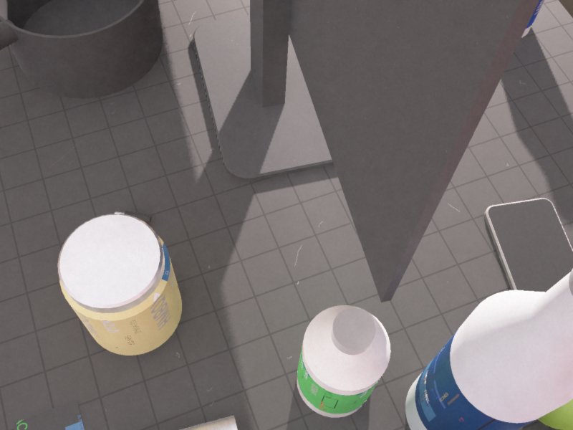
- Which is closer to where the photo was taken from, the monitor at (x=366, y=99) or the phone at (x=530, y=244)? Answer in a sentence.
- Depth-wise, of the monitor at (x=366, y=99) and the phone at (x=530, y=244), the nearer is the monitor.
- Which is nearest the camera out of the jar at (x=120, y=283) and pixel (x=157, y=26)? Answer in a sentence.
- Comparing the jar at (x=120, y=283) with pixel (x=157, y=26), the nearer to the camera is the jar at (x=120, y=283).
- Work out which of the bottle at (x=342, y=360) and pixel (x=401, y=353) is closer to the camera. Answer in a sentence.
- Between the bottle at (x=342, y=360) and pixel (x=401, y=353), the one that comes first in depth is the bottle at (x=342, y=360).
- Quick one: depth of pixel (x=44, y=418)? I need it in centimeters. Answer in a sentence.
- Pixel (x=44, y=418) sits 54.9 cm from the camera.
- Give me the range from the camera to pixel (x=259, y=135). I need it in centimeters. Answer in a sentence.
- The depth of pixel (x=259, y=135) is 68.4 cm.
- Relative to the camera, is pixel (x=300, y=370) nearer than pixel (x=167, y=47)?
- yes
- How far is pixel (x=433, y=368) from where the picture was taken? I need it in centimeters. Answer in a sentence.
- From where the picture was taken, pixel (x=433, y=368) is about 48.0 cm away.
